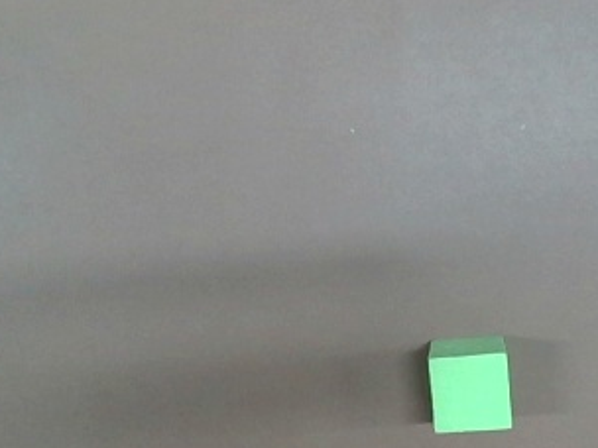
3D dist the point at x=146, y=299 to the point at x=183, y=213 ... 8.0 cm
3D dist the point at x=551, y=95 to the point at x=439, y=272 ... 16.9 cm
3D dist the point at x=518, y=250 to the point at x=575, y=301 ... 6.4 cm
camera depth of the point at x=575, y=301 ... 59.7 cm
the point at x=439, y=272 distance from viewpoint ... 61.5 cm
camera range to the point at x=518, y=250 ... 60.2 cm
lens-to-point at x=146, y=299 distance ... 65.8 cm
